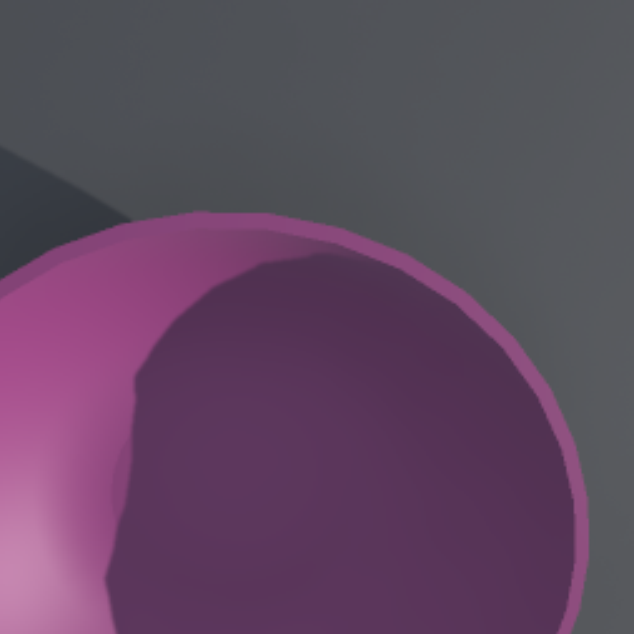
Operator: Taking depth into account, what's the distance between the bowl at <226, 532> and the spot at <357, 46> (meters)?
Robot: approx 0.125 m
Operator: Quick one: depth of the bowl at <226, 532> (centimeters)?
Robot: It's about 22.6 cm away.
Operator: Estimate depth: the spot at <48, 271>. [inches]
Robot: The spot at <48, 271> sits about 6.5 in away.
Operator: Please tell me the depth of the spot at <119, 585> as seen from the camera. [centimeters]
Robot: I'd estimate 22.6 cm.
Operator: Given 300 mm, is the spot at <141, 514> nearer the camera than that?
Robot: Yes
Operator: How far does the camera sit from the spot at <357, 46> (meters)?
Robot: Looks like 0.206 m.
